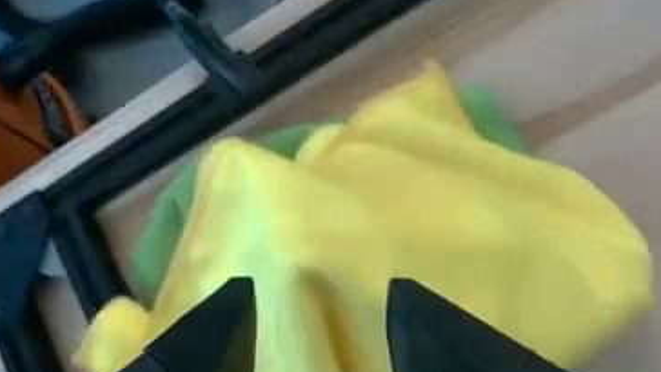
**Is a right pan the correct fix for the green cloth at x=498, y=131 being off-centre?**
yes

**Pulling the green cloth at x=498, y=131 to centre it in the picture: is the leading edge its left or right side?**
left

